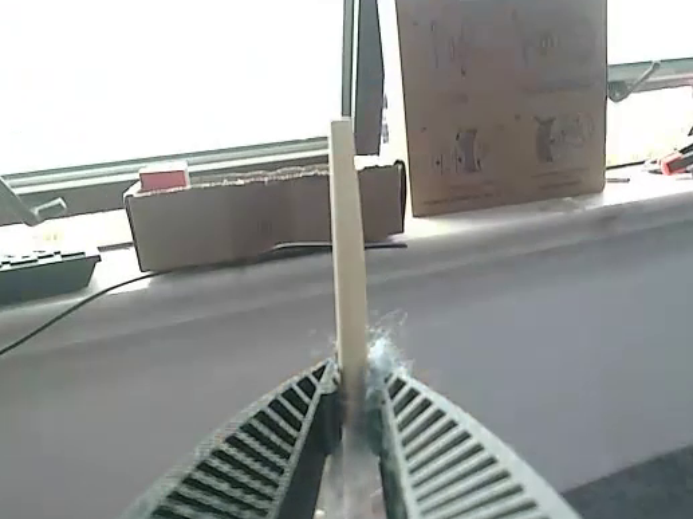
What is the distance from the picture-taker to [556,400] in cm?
54.0

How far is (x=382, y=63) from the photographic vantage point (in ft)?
2.516

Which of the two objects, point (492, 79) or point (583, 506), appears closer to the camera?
point (492, 79)

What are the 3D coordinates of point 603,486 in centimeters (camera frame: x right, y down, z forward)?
(24.9, 21.9, 57.3)

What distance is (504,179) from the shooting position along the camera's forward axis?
0.526 metres

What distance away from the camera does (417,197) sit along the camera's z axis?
1.709 ft

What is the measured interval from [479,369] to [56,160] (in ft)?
1.870

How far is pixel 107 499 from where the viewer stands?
0.428 m

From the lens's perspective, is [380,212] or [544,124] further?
[544,124]

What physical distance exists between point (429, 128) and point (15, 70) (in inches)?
19.31

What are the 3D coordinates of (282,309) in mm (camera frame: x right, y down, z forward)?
(-47, 36, 442)

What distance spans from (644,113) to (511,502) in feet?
3.507

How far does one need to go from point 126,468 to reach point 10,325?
13.5 cm

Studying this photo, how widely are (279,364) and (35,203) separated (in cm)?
44.7

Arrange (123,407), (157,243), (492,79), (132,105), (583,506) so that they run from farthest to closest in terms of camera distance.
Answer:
(132,105) > (583,506) > (492,79) > (123,407) > (157,243)

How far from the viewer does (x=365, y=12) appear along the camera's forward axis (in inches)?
28.69

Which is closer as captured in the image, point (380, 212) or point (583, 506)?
point (380, 212)

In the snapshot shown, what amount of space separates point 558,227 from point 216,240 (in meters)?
0.265

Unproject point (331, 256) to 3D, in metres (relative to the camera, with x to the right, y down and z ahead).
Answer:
(-0.010, -0.002, 0.430)

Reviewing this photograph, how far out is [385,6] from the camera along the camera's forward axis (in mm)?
517

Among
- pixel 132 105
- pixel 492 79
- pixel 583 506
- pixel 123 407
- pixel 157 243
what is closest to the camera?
pixel 157 243

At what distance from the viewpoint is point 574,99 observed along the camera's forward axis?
0.515 metres

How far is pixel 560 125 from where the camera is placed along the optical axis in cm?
52.0
